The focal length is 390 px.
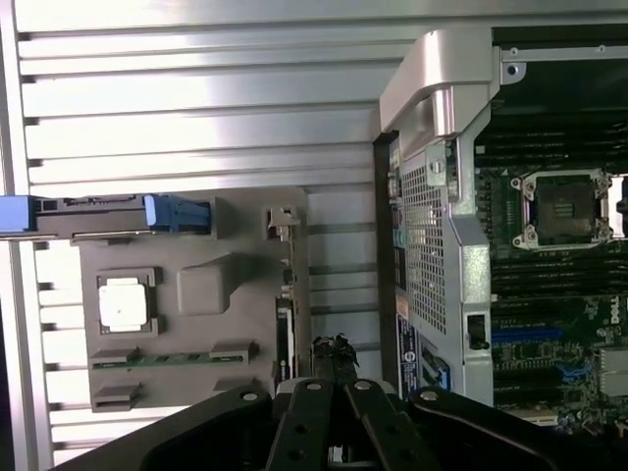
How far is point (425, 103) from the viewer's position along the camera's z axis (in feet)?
0.80

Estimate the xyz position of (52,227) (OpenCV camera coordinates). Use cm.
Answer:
(-14.9, -0.7, 21.9)

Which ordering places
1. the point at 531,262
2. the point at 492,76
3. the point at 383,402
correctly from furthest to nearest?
the point at 531,262 > the point at 492,76 > the point at 383,402

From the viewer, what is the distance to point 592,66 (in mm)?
228

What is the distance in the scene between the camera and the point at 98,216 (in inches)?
8.59

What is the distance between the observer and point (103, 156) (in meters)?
0.37

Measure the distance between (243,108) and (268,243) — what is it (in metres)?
0.13

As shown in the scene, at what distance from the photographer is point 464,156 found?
227 millimetres

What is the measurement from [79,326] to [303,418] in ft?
1.21

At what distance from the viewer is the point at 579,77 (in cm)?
25.0

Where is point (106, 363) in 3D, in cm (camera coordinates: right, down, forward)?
(-18.7, 11.2, 34.6)

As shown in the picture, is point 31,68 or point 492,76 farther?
point 31,68

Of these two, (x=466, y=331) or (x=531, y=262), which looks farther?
(x=531, y=262)

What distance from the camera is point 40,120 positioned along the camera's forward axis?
37.2 centimetres

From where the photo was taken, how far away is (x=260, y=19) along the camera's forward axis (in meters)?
0.37

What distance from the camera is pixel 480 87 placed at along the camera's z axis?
0.21 m

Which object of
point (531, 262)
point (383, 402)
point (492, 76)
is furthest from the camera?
point (531, 262)

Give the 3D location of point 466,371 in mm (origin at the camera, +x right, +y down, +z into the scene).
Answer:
(86, 74, 216)

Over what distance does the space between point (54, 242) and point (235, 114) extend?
0.22 metres

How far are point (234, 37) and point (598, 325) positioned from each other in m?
0.45

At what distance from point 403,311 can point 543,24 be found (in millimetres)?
314

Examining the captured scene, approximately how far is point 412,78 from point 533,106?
17.5cm

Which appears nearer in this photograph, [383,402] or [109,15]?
[383,402]
